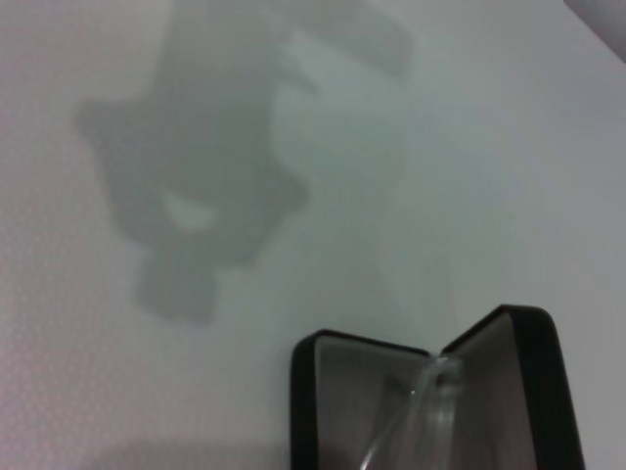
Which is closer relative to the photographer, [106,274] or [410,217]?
[106,274]

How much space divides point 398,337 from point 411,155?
114 millimetres

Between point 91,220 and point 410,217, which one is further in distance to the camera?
point 410,217

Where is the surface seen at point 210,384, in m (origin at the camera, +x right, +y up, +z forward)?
(-0.037, -0.050, 0.203)

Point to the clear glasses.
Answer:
[416, 422]

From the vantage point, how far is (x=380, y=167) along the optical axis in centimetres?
30.6

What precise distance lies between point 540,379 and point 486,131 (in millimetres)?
238

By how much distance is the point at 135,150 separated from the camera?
0.736 feet

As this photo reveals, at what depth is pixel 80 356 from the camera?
0.183m

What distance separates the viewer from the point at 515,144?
40.3 cm

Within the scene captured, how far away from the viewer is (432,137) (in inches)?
13.73

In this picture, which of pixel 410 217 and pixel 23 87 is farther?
pixel 410 217

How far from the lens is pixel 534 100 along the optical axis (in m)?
0.449

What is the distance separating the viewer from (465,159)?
0.358 meters

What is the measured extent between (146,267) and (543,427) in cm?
13.7

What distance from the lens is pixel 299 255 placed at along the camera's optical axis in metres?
0.248

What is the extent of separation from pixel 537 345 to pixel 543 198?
22.5 centimetres

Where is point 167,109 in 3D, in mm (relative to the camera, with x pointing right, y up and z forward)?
(-62, 52, 242)
